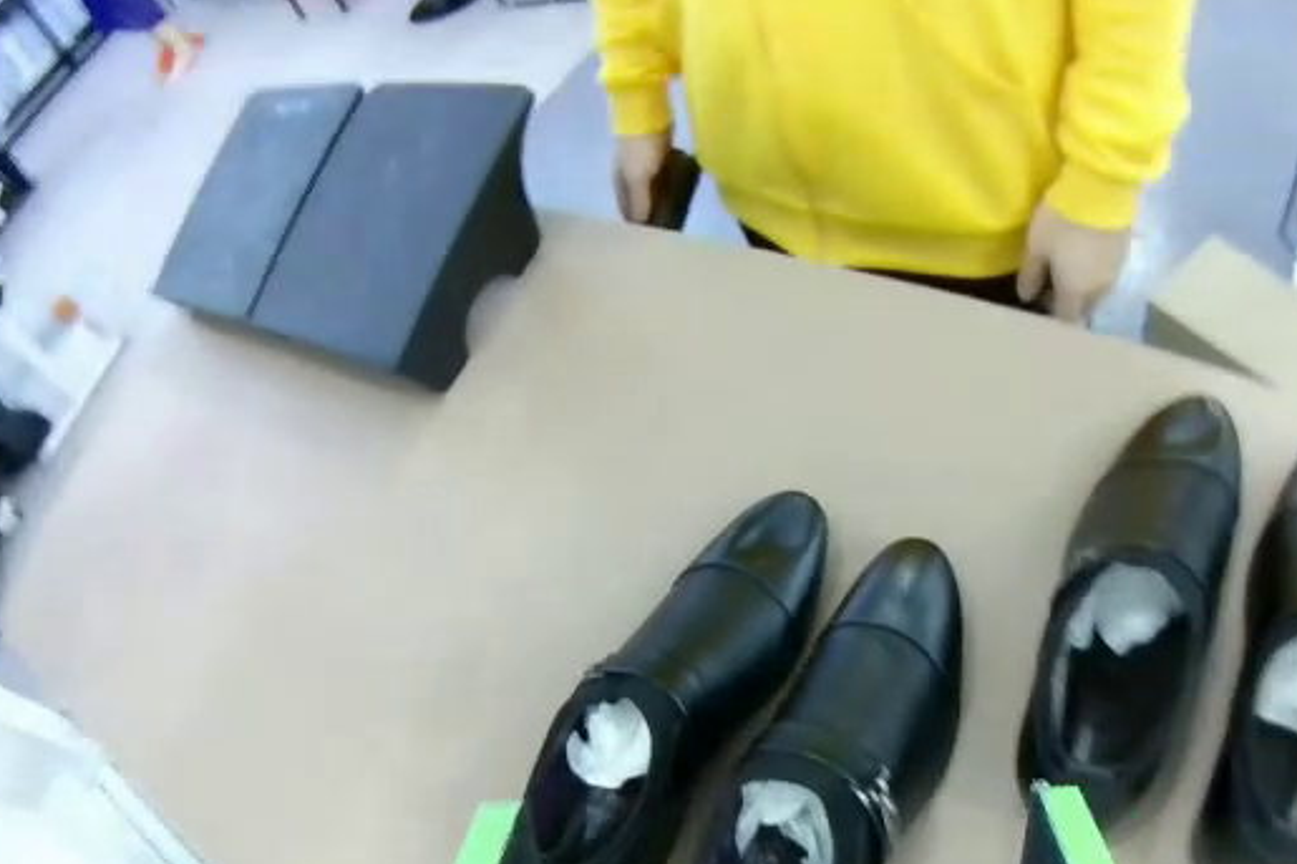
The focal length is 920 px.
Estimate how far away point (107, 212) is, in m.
2.902
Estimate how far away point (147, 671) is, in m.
0.648
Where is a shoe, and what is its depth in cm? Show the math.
Position in the image: (827, 789)
Edge pixels: (756, 738), (905, 827)
Size in pixels = sqrt((905 - 756)^2 + (827 - 738)^2) = 174 px
Real size ≈ 8.1 cm
Depth = focal length * real size / size in pixels = 920 * 8.1 / 174 = 42.8 cm
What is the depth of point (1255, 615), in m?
0.436
